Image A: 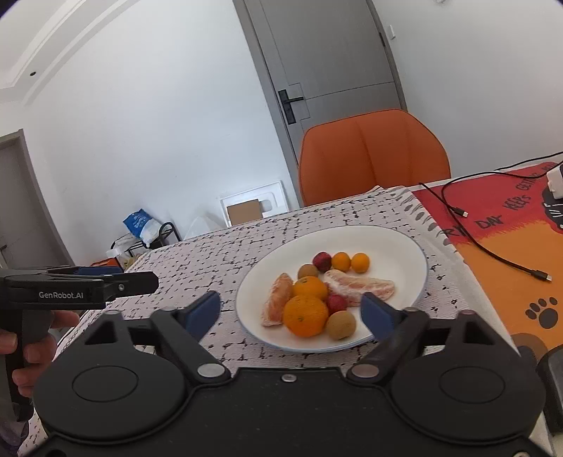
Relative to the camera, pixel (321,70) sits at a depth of 1.43 metres.
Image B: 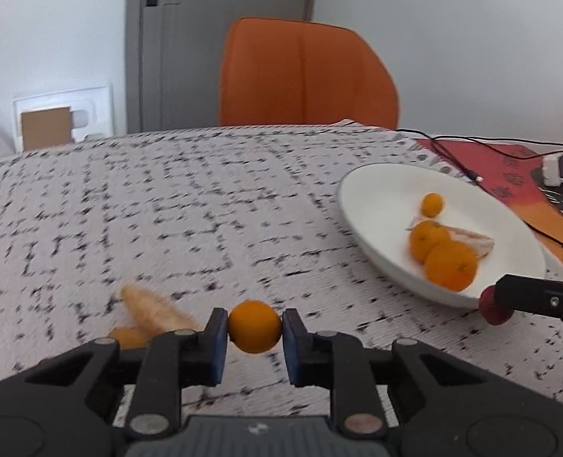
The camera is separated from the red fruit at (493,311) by 0.18 metres.
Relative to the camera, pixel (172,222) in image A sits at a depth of 1.97 metres.
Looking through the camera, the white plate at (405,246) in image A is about 0.27 metres away.
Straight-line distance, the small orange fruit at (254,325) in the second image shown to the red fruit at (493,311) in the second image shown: 0.14 metres.
